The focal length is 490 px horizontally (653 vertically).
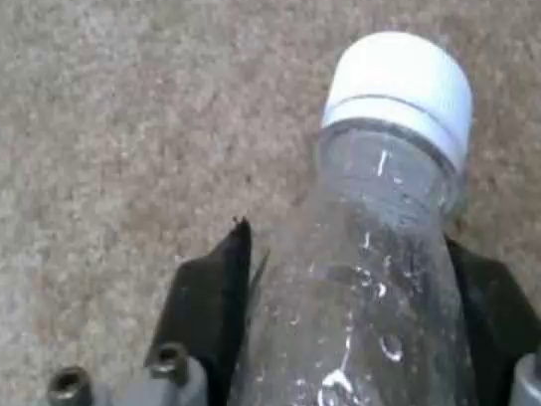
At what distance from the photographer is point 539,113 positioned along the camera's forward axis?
122mm

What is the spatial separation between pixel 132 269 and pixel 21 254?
0.035m

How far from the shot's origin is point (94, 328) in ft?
0.407

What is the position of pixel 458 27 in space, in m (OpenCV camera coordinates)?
(0.050, -0.035, 0.131)

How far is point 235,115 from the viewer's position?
14.0 centimetres

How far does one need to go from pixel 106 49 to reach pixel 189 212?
0.054 meters

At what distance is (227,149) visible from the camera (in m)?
0.137

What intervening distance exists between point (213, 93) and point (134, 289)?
0.157ft

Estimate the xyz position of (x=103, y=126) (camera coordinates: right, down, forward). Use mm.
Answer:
(-49, -16, 146)

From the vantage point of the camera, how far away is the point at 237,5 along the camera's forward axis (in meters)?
0.150

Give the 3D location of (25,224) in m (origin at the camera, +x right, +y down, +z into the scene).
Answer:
(-0.070, 0.005, 0.140)

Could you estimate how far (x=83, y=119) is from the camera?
0.149 m

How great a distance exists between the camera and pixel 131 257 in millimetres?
129

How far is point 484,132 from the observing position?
0.406ft

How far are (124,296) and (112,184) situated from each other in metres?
0.026

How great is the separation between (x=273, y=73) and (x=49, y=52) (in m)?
0.075

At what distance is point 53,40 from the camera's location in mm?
163
